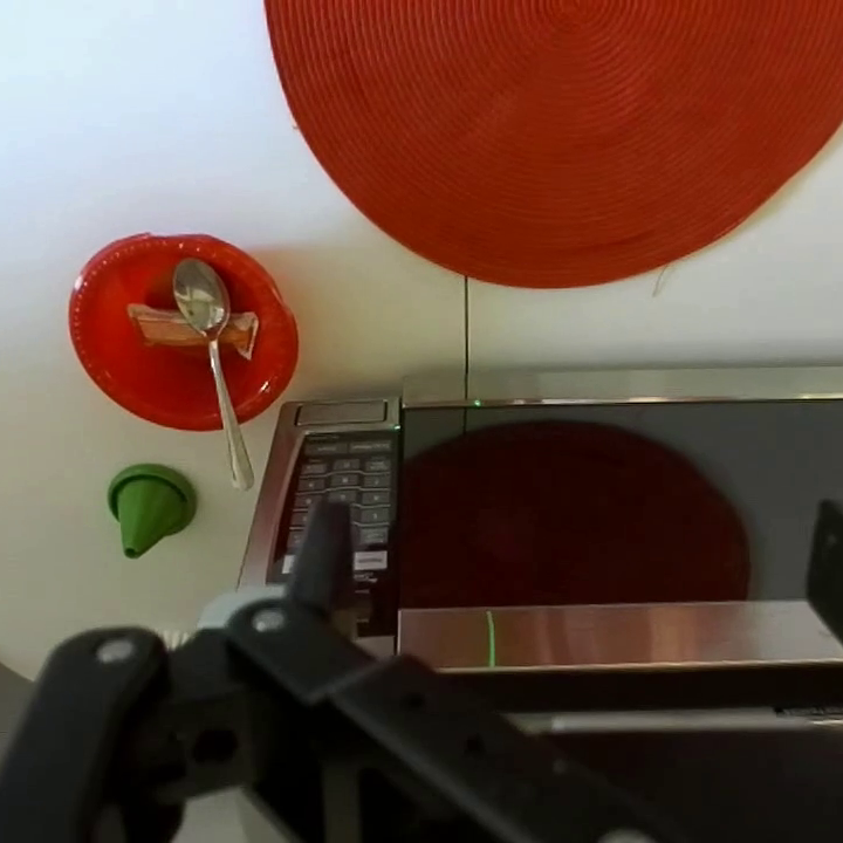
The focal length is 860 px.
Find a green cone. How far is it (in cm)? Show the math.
Pixel: (150, 506)
Edge pixels: (114, 518), (195, 491)
Size in the image = sqrt((195 - 114)^2 + (518 - 491)^2) = 85 px
Physical size: about 6.6 cm
Distance from the camera = focal length * physical size / size in the image = 860 * 6.6 / 85 = 66.8 cm
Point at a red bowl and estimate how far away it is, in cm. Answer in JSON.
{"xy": [182, 385], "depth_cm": 61.8}
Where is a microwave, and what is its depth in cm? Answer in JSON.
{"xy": [609, 637], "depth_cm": 40.1}
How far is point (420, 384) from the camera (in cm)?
65.7
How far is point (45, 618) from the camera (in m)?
0.79
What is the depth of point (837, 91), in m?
0.54
